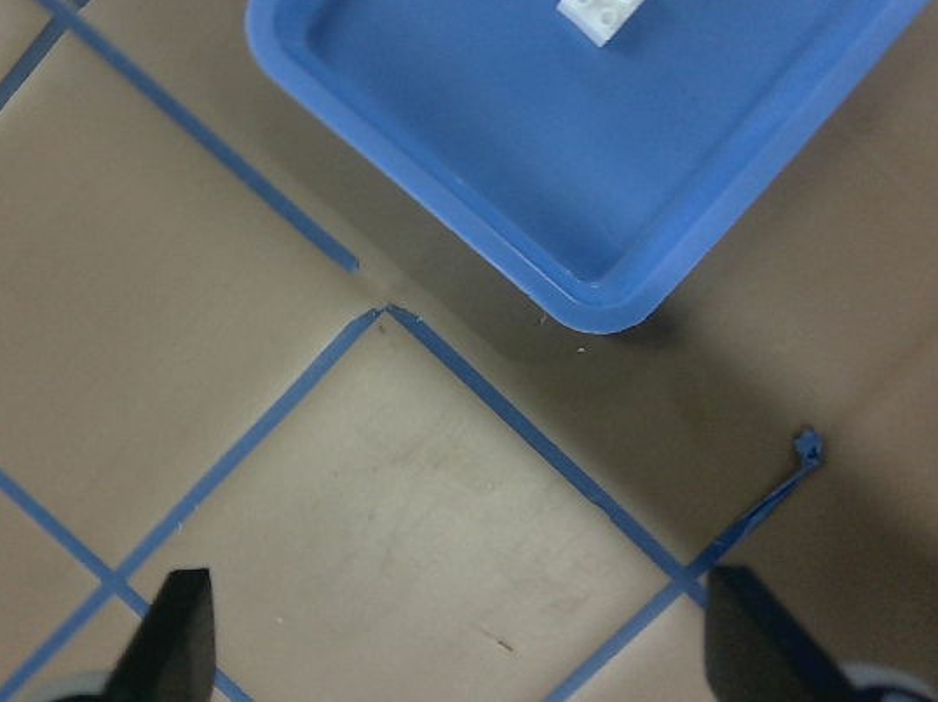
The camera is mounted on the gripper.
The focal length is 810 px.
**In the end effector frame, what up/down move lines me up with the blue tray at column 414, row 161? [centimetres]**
up by 9 cm

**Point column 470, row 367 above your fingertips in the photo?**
yes

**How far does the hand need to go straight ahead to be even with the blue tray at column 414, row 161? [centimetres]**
approx. 24 cm

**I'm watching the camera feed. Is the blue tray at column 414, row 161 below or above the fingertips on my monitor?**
above

